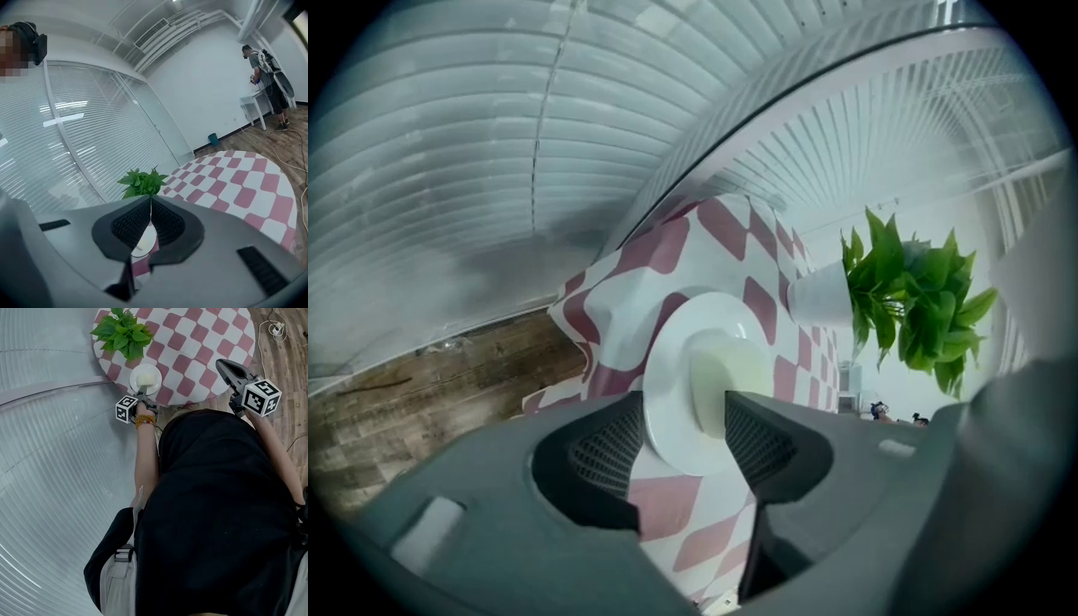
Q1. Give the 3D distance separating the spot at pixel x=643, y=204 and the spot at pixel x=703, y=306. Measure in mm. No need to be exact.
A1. Approximately 214 mm

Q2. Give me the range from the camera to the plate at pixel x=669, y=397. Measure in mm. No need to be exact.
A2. Approximately 118 mm

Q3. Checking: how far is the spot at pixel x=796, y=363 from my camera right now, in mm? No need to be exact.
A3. Approximately 266 mm

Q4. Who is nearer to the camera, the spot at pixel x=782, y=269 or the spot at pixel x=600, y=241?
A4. The spot at pixel x=782, y=269

